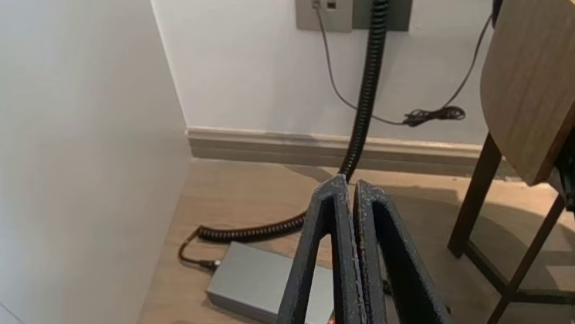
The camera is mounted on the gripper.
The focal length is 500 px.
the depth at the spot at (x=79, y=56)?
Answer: I'd estimate 62.3cm.
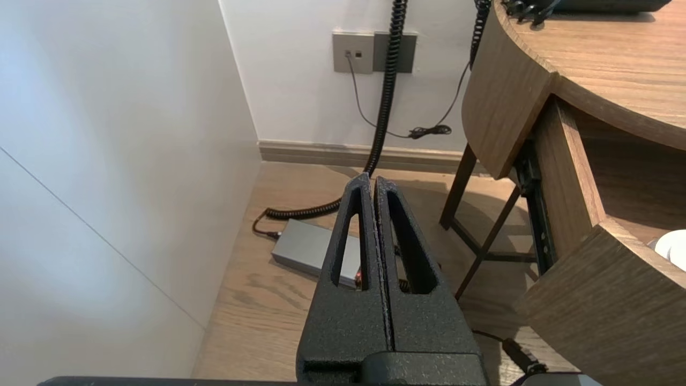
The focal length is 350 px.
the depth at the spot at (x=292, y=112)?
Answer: I'd estimate 89.6cm.
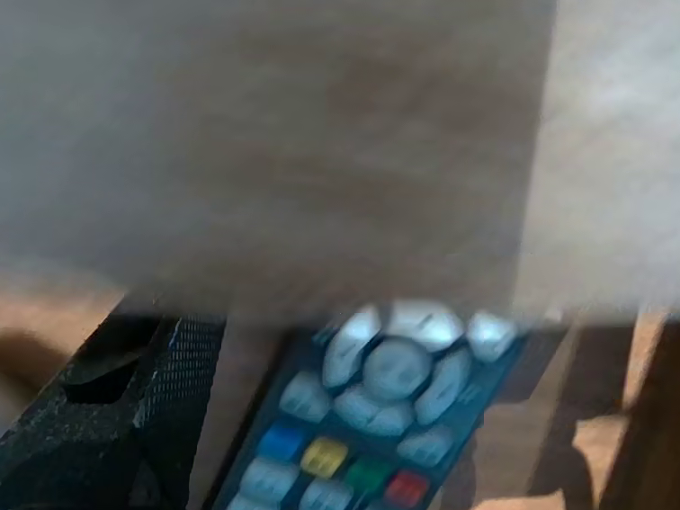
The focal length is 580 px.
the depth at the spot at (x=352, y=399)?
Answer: I'd estimate 12.7cm.
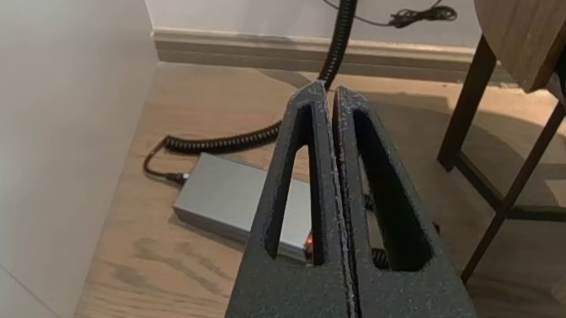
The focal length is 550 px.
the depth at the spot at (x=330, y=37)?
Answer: I'd estimate 94.3cm.
